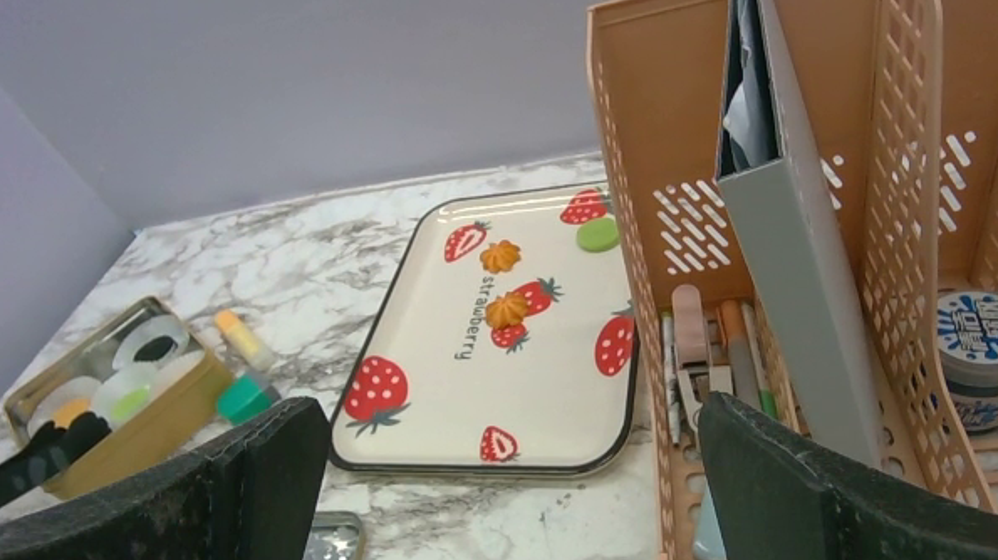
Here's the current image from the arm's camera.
**Question:** Side offset from my fingertips to the white strawberry-print tray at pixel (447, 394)?
A) left: 0.067 m
B) right: 0.067 m
**Answer:** A

**Question:** How deep is the white strawberry-print tray relative to the fingertips, in the gripper's pointing direction?
A) 0.362 m
B) 0.245 m
C) 0.535 m
**Answer:** B

